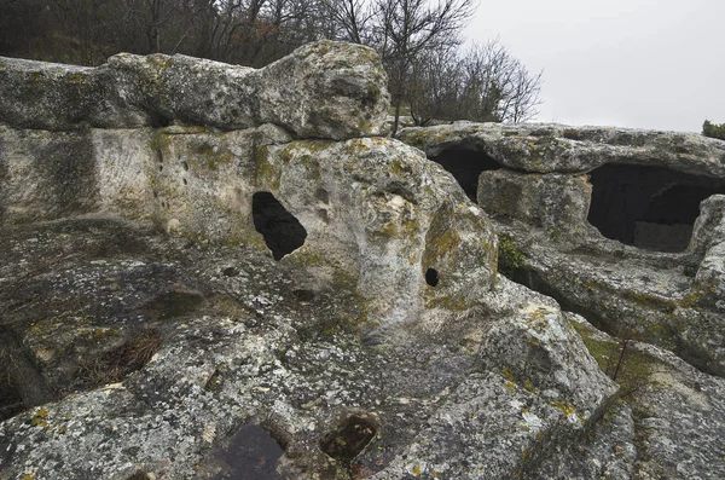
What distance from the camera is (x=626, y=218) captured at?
12.4 metres

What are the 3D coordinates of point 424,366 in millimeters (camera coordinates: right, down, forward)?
(578, 1179, 4285)

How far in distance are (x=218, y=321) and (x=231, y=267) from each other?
1030 mm

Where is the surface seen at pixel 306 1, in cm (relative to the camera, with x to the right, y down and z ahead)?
(-239, -1014, 1964)

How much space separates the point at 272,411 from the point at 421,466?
1.18 meters

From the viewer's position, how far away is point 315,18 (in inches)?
701

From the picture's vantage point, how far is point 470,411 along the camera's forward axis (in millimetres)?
3508

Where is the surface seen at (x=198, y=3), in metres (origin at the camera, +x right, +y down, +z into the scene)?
(-4.93, -7.13, 13.89)

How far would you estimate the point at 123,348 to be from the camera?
13.3 feet

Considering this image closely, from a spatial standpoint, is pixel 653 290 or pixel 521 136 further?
pixel 521 136

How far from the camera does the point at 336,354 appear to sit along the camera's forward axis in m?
4.29

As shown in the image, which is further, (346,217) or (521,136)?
(521,136)

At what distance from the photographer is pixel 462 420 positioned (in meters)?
3.42

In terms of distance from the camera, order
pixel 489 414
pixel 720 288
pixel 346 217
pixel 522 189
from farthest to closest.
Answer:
1. pixel 522 189
2. pixel 720 288
3. pixel 346 217
4. pixel 489 414

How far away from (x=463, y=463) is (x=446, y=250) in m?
2.59

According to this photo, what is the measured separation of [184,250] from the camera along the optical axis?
590 cm

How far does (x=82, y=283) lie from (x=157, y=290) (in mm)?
765

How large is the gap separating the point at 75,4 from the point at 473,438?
41.0 ft

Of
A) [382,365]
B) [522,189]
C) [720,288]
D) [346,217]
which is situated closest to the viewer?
[382,365]

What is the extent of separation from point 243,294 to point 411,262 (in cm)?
182

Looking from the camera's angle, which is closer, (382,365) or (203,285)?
(382,365)

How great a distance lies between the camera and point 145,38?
12023 mm

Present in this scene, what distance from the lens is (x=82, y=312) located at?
4426 millimetres
